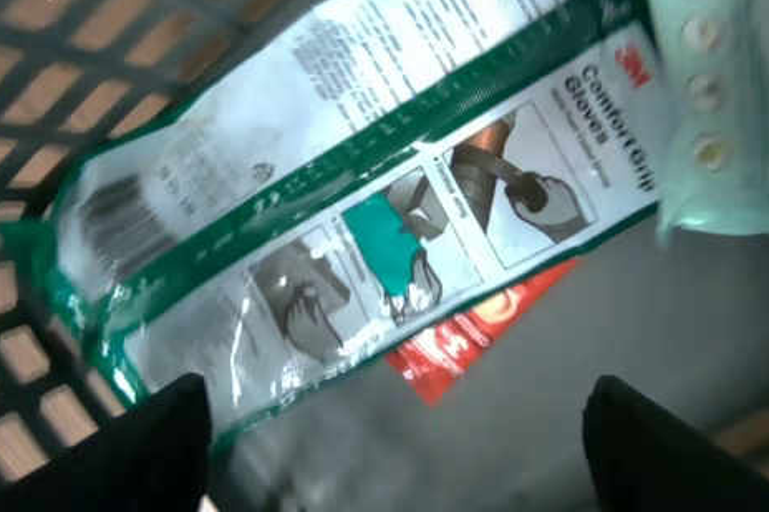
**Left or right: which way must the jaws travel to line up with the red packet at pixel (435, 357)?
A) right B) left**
A

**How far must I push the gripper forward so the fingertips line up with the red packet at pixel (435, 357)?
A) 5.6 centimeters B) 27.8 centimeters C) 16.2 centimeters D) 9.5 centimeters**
D

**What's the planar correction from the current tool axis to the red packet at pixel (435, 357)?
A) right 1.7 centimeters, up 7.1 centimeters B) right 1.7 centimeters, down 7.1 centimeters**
B

